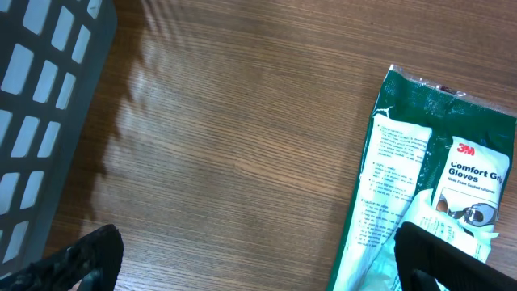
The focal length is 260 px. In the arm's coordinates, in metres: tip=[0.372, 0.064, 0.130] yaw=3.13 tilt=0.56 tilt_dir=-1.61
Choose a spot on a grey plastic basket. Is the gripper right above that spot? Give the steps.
Grey plastic basket: at (56, 31)
Where the gripper would land: (255, 199)
Offset right in the image: about -0.127 m
Offset up in the image: about 0.113 m
Image right, in the arm's axes = (cos(yaw), sin(yaw)) = (cos(3.13), sin(3.13)) = (-1.000, 0.012)
Image up, in the arm's axes = (-sin(yaw), cos(yaw)) = (-0.012, -1.000)
Move = offset right * image right + offset up * image up = -0.127 * (-1.000, 0.012) + 0.113 * (-0.012, -1.000) = (0.126, -0.115) m
New position = tip + move = (0.372, 0.064) + (0.126, -0.115) = (0.498, -0.051) m
Length of the move = sqrt(0.126^2 + (-0.115)^2) = 0.171 m
Lined up (within 0.02 m)? 0.171 >= 0.02, so no
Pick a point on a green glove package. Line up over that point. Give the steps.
Green glove package: at (439, 149)
Where the gripper would land: (255, 199)
Offset right in the image: about 0.162 m
Offset up in the image: about 0.045 m
Image right, in the arm's axes = (cos(yaw), sin(yaw)) = (cos(3.13), sin(3.13)) = (-1.000, 0.012)
Image up, in the arm's axes = (-sin(yaw), cos(yaw)) = (-0.012, -1.000)
Move = offset right * image right + offset up * image up = 0.162 * (-1.000, 0.012) + 0.045 * (-0.012, -1.000) = (-0.163, -0.043) m
New position = tip + move = (0.372, 0.064) + (-0.163, -0.043) = (0.209, 0.021) m
Length of the move = sqrt((-0.163)^2 + (-0.043)^2) = 0.169 m
Lined up to begin with (within 0.02 m)? 0.169 >= 0.02, so no
